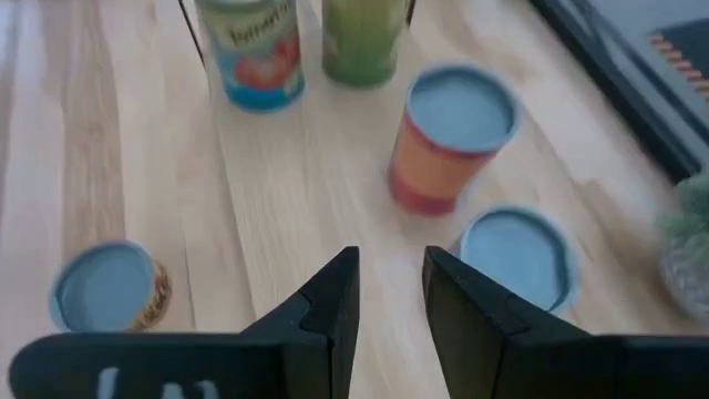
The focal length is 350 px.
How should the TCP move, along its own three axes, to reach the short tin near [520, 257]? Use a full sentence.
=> The fingertips will meet the short tin near [520, 257] after a gripper-frame move of 7.7 cm to the right, 4.3 cm down and 7.6 cm forward.
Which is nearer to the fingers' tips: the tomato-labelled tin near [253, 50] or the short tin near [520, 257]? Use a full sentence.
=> Between the short tin near [520, 257] and the tomato-labelled tin near [253, 50], the end-of-arm tool is nearest to the short tin.
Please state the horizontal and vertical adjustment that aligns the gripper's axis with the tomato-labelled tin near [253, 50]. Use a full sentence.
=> The sideways and vertical offset from the gripper's axis to the tomato-labelled tin near [253, 50] is 8.5 cm to the left and 6.7 cm up.
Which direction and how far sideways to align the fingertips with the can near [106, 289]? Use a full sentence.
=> Measured sideways from the fingers, the position of the can near [106, 289] is 18.6 cm to the left.
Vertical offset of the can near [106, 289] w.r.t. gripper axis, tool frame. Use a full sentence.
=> Looking through the wrist camera, the vertical separation between the gripper's forward line and the can near [106, 289] is 8.6 cm down.
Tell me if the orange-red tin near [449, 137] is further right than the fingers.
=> yes
